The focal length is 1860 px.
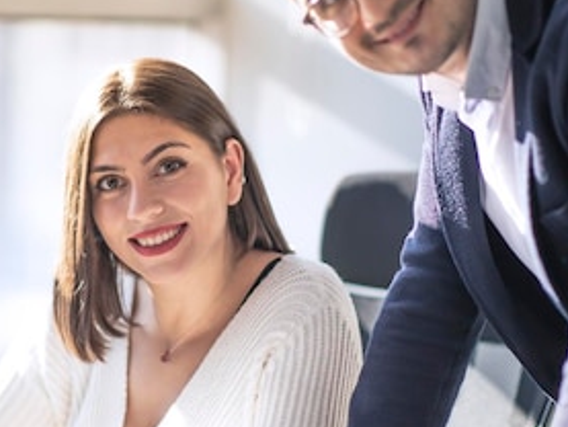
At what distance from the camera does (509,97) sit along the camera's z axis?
5.63 ft

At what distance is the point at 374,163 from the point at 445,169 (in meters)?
1.99

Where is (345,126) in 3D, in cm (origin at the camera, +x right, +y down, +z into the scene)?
(13, -18, 394)

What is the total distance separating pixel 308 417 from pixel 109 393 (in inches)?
15.2

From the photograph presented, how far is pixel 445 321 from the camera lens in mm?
1980

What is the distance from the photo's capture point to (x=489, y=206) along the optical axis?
6.07 feet

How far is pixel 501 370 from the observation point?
7.94ft

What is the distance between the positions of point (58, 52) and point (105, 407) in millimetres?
1533

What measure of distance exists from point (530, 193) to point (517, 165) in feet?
0.16

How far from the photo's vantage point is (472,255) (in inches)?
73.5

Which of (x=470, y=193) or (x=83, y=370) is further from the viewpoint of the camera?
(x=83, y=370)

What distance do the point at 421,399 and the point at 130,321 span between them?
27.6 inches

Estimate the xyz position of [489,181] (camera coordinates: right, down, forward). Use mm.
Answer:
(200, -31, 1821)

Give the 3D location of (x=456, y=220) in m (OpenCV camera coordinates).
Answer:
(0.17, 0.01, 1.88)

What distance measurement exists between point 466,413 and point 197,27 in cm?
195

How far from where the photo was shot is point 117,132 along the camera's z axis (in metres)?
2.45

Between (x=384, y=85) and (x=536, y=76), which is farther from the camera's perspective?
(x=384, y=85)

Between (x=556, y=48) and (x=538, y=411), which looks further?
(x=538, y=411)

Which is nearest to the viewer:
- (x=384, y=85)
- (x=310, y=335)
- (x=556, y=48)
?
(x=556, y=48)

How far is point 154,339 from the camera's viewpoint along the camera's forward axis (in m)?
2.55

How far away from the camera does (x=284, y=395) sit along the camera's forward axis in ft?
7.35

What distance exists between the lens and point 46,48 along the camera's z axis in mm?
3868

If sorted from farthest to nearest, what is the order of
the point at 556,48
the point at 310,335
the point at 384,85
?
1. the point at 384,85
2. the point at 310,335
3. the point at 556,48
